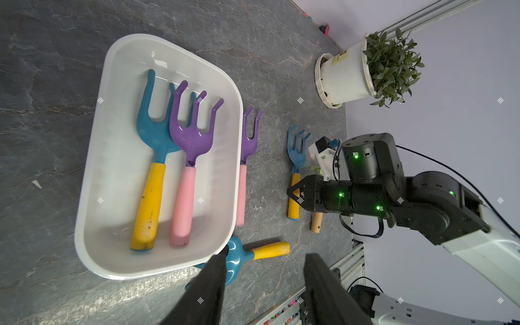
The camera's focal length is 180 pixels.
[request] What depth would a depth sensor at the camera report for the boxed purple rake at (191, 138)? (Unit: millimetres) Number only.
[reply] 266
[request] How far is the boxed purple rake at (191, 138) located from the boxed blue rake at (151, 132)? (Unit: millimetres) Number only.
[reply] 50
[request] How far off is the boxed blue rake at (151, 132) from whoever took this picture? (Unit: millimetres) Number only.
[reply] 240
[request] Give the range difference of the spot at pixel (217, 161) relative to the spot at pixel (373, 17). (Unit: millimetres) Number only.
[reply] -312
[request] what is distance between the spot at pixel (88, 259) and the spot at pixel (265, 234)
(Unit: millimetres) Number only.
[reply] 282
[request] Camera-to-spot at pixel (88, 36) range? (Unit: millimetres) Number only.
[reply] 217
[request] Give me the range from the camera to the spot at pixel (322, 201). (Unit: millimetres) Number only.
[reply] 326
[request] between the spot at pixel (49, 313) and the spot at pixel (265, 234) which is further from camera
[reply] spot at pixel (265, 234)
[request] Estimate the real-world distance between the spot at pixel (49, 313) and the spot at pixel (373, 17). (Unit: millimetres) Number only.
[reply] 940
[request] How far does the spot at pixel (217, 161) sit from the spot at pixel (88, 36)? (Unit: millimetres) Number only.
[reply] 211
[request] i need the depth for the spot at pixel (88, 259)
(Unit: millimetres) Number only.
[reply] 156
